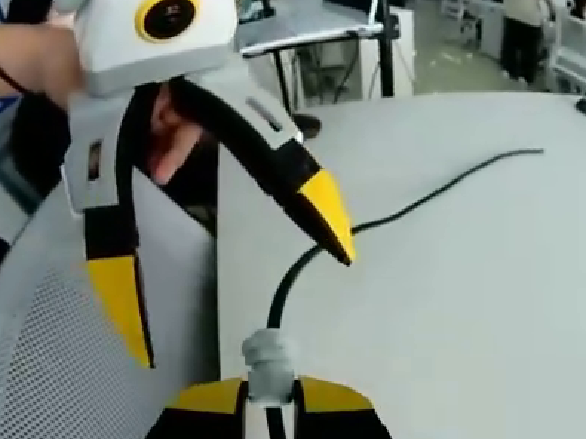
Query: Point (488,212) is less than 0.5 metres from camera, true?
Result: Yep
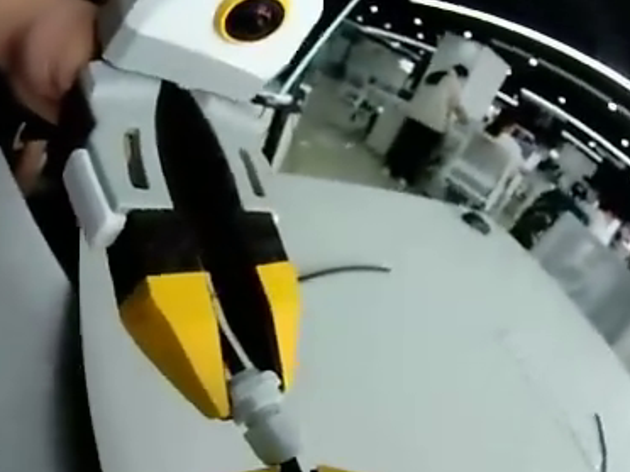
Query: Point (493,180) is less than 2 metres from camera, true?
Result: Nope
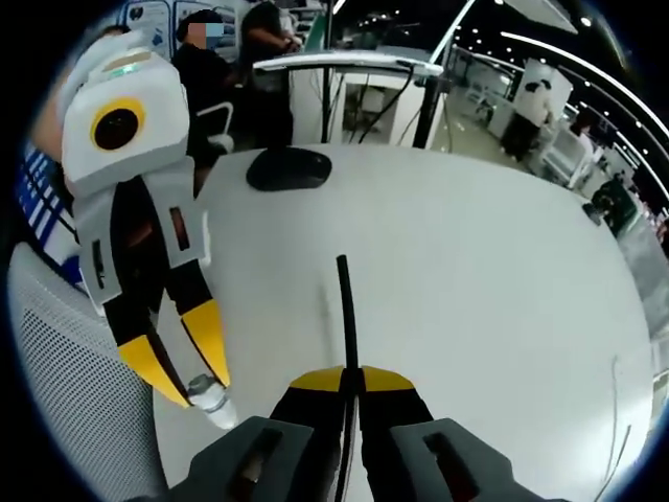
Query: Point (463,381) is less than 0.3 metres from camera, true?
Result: Yep
